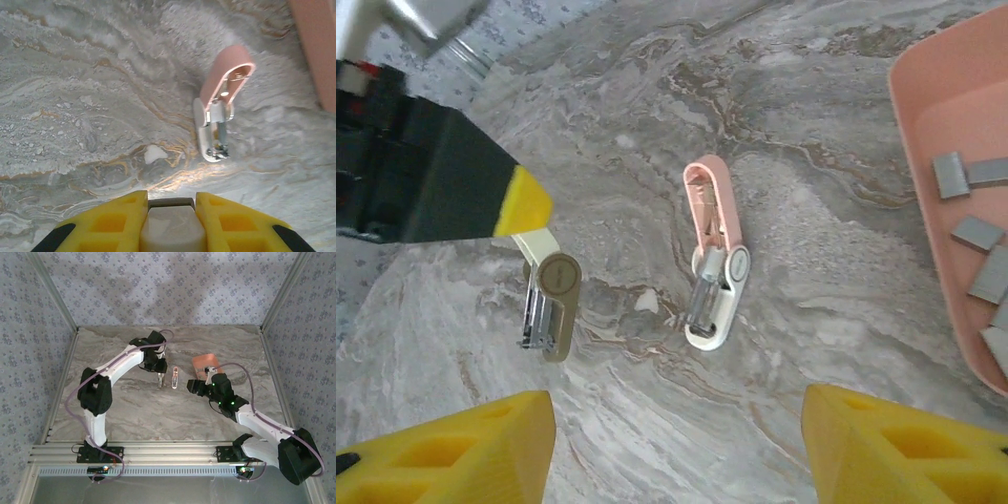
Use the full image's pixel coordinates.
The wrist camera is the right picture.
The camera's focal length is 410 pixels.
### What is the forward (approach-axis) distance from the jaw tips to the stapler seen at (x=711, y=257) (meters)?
0.157 m from the fingertips.

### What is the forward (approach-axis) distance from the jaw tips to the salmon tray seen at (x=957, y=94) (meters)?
0.175 m from the fingertips.

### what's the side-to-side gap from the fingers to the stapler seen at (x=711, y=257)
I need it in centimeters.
2.3 cm to the right or so.

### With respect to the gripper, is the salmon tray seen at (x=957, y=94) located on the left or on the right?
Pretty sure it's right.

